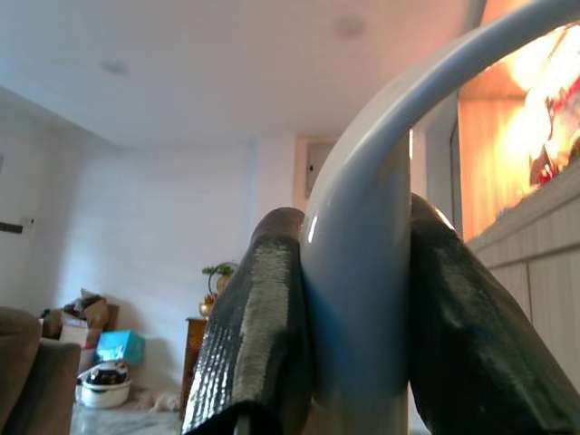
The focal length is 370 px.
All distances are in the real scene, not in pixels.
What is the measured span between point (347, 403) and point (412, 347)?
0.056ft

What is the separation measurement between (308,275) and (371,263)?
0.036ft

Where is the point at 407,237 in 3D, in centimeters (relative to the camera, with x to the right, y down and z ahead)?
(2.1, 0.5, 6.6)

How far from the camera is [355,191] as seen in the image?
6.1 centimetres

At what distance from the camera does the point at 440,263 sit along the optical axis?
62 millimetres

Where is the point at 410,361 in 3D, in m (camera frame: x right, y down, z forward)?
(0.023, 0.028, 0.068)

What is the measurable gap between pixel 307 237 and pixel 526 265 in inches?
43.91

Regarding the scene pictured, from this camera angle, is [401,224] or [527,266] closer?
[401,224]

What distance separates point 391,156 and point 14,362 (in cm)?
101.2

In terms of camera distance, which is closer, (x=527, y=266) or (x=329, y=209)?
(x=329, y=209)

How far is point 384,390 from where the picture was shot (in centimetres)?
6.9

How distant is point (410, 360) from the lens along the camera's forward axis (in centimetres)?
6.8

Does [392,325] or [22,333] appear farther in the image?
[22,333]

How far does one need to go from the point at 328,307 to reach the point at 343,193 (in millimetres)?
21

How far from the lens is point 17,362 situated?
797 millimetres

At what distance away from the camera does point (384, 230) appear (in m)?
0.062

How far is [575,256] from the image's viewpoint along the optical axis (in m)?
0.733

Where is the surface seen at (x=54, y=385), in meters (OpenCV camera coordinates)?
(-0.551, 0.411, 0.858)

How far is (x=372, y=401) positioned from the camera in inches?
2.74

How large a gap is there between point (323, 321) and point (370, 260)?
1.4cm

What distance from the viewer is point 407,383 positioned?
0.231 ft
